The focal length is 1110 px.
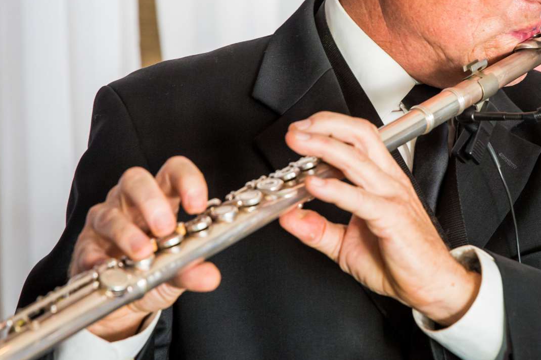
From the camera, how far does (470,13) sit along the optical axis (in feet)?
4.90

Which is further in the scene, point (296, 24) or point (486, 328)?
point (296, 24)

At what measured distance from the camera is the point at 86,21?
110 inches

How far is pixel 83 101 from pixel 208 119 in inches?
52.5

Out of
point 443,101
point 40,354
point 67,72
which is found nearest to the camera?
point 40,354

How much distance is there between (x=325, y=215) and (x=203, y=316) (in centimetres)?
21

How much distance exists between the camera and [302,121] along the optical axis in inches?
45.8

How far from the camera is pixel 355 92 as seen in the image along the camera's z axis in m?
1.55

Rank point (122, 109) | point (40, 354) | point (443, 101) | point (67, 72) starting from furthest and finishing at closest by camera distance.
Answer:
point (67, 72)
point (122, 109)
point (443, 101)
point (40, 354)

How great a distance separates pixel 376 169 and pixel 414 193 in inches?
2.7

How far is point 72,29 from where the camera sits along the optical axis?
2802mm

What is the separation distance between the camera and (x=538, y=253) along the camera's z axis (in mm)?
1481

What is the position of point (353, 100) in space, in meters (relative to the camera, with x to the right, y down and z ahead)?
(0.11, -0.11, 1.54)

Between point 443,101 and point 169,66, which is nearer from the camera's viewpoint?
point 443,101

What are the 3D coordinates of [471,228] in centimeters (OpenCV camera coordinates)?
(27, 7, 148)

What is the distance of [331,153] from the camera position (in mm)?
1145

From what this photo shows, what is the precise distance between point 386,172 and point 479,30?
41 cm

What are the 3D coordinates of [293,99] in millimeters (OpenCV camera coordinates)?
(32, -111, 1530)

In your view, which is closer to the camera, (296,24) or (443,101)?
(443,101)

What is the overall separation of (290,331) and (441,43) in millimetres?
441

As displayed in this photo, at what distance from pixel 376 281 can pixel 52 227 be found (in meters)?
1.70

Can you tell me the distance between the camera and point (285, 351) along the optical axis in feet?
4.81

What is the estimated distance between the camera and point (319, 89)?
60.4 inches
